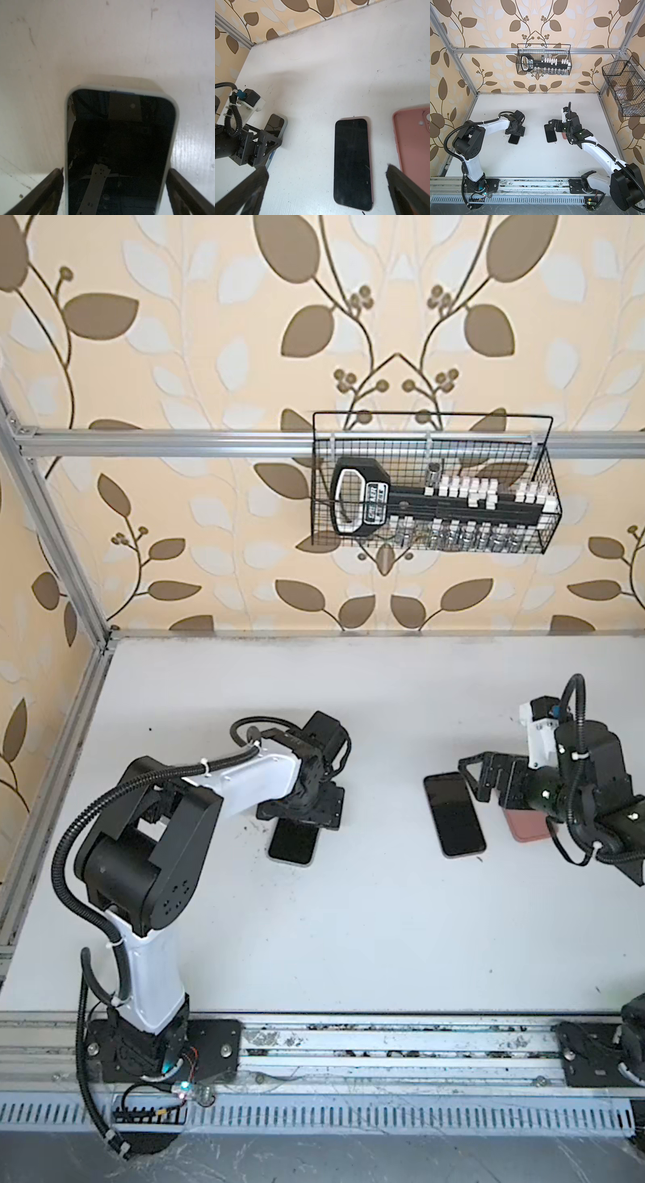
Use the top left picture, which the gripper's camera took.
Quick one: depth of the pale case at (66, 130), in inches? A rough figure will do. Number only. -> 4
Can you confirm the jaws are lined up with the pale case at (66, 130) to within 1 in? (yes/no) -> No.
